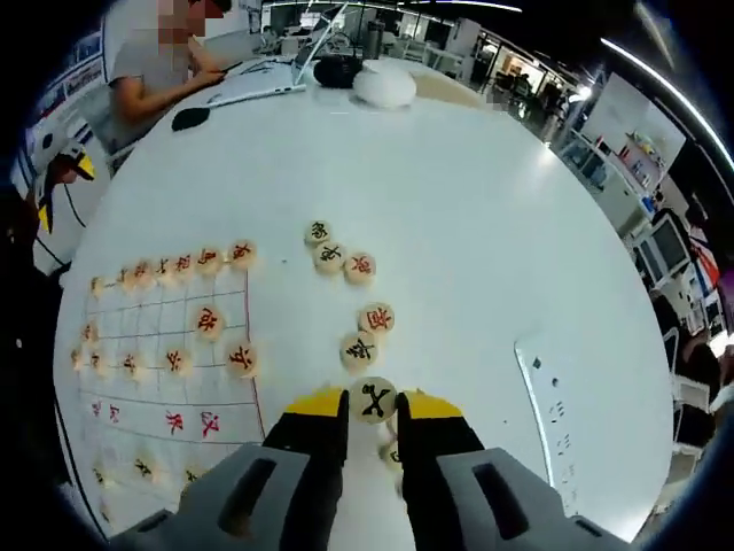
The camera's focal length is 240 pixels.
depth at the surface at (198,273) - 17.7cm
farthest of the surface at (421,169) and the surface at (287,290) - the surface at (421,169)
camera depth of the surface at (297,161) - 27.8cm
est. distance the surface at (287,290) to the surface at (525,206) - 36.1cm
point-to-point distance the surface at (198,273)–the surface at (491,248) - 30.2cm
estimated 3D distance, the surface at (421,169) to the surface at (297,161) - 16.8cm
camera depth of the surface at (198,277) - 17.8cm
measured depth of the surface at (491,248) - 25.2cm
